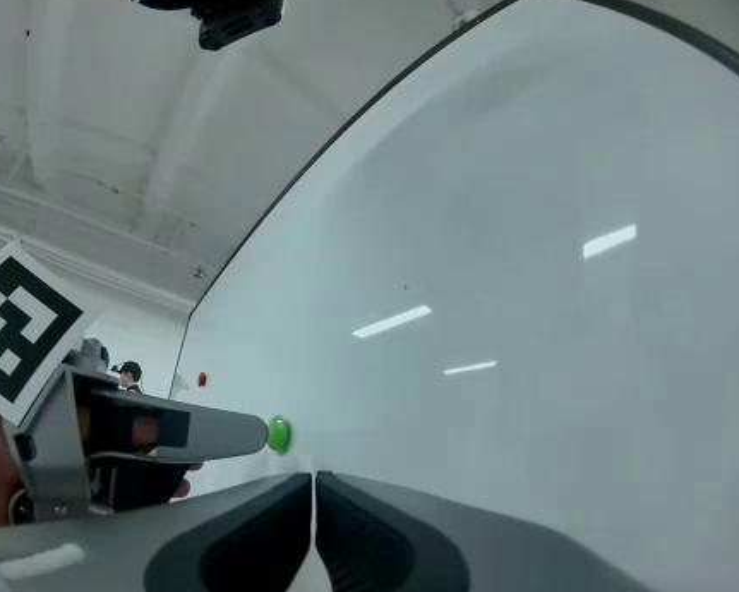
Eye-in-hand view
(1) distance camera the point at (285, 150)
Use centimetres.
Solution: I'd say 229.6 cm.
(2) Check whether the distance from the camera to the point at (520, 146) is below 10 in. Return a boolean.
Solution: True
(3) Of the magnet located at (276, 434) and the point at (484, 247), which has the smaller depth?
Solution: The nearer one is the point at (484, 247).
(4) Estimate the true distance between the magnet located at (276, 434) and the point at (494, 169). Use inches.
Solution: I'd say 9.6 in.
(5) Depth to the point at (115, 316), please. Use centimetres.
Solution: The depth is 222.1 cm.
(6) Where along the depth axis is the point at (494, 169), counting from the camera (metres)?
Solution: The camera is 0.153 m from the point at (494, 169).
